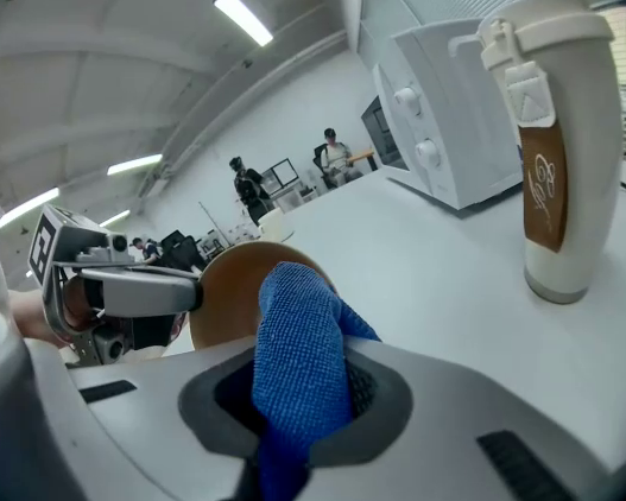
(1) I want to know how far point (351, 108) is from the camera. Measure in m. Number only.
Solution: 2.8
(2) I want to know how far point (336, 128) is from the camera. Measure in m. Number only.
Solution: 3.0
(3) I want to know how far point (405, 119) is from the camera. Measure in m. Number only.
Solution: 0.2
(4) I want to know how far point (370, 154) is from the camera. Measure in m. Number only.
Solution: 1.7
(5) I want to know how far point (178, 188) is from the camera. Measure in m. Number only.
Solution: 4.3
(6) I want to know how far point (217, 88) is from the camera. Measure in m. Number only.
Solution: 2.6
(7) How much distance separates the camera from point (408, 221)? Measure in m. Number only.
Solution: 0.3
